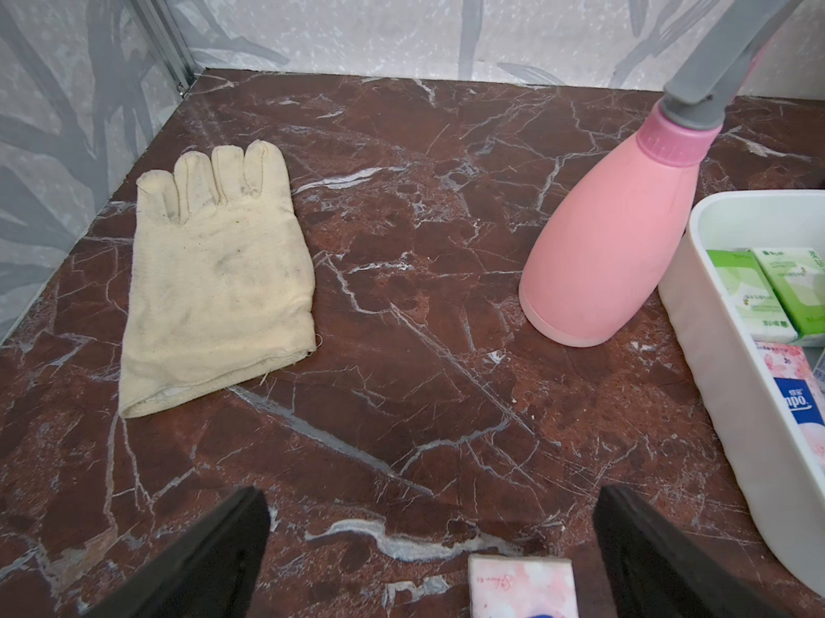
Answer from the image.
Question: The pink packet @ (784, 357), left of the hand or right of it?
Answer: right

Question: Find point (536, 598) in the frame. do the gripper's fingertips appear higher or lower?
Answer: higher

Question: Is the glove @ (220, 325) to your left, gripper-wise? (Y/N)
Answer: Y

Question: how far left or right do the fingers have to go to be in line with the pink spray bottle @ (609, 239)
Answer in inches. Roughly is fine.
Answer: right 4 inches

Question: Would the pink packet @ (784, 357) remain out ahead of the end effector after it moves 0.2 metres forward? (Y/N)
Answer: N

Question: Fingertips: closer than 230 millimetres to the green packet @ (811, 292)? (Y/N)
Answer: N

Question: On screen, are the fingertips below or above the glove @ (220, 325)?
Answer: below

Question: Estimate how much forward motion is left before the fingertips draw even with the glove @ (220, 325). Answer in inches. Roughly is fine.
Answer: 7 inches

